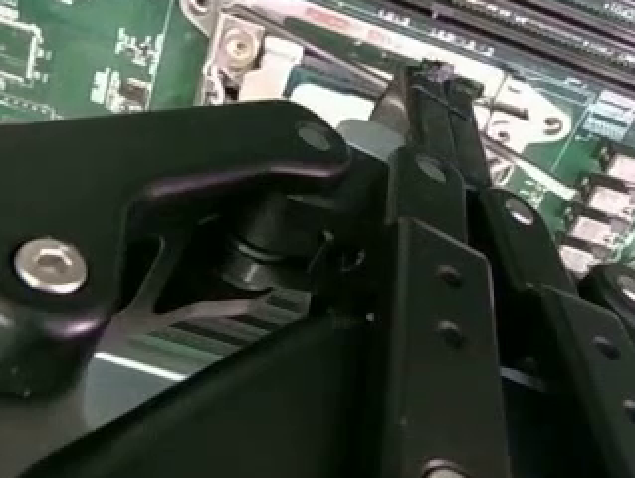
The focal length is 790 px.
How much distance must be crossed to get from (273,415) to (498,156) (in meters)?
0.144

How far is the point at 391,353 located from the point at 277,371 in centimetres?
1.1

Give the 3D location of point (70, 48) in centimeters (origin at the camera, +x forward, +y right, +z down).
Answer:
(20.1, -6.3, -4.9)

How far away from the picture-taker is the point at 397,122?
0.144m

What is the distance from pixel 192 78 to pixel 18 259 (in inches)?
5.37

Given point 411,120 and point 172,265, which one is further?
point 411,120

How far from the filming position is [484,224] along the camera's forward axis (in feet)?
0.388

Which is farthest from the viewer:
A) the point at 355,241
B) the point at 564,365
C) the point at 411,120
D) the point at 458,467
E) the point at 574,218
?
the point at 574,218

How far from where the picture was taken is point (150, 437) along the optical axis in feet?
0.222

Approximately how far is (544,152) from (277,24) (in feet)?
0.254

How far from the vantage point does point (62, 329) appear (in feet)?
0.232

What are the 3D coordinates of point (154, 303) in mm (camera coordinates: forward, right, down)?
(102, -20, 8)

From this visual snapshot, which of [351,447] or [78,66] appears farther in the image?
[78,66]

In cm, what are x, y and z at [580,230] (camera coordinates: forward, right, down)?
(21.0, 7.1, -0.2)

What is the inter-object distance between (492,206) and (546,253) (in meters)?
0.012

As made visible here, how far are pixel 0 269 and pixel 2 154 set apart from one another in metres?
0.017

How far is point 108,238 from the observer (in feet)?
0.263

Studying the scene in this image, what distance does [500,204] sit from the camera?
0.123m

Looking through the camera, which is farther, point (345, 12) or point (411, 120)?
point (345, 12)

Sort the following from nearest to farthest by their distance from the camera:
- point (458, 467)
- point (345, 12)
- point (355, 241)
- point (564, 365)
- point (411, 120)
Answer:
point (458, 467) < point (564, 365) < point (355, 241) < point (411, 120) < point (345, 12)

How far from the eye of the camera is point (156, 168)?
92mm

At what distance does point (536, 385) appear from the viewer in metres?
0.092

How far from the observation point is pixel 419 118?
0.140 m
